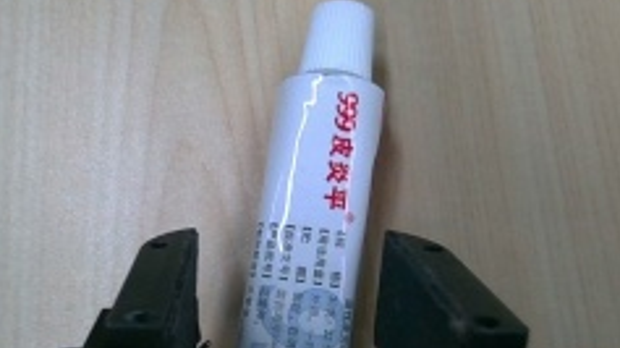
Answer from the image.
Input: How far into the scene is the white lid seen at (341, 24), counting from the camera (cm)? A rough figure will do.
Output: 11
